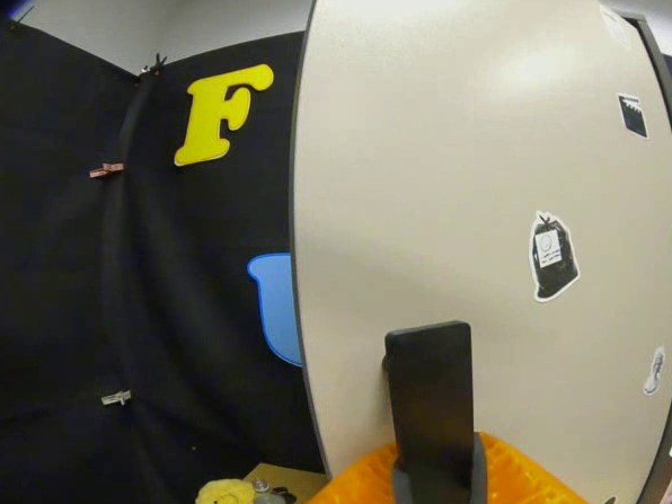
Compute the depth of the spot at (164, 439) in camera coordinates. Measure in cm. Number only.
83.4
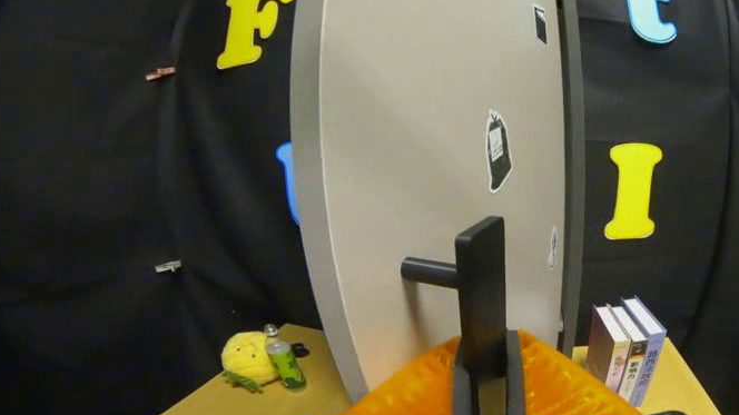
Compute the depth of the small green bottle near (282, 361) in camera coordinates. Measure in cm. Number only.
76.3
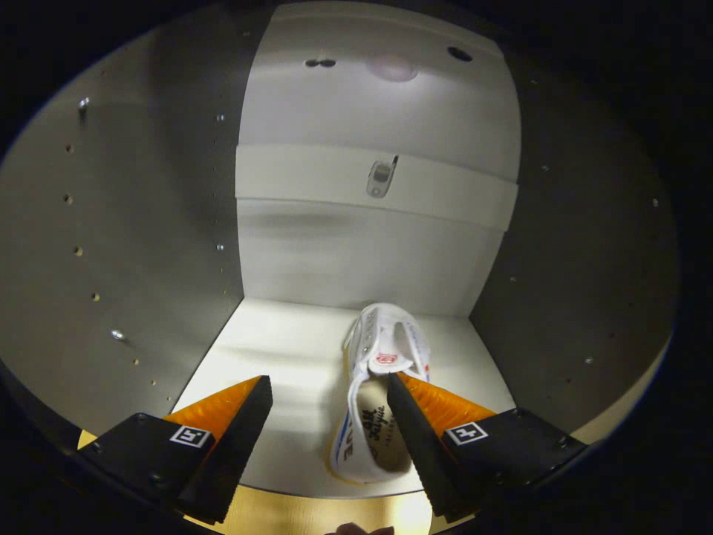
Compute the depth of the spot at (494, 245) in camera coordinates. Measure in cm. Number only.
29.5
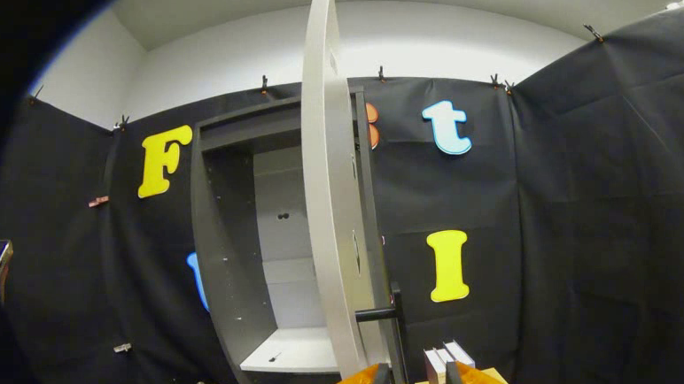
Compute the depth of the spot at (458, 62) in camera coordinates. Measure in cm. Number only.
117.7
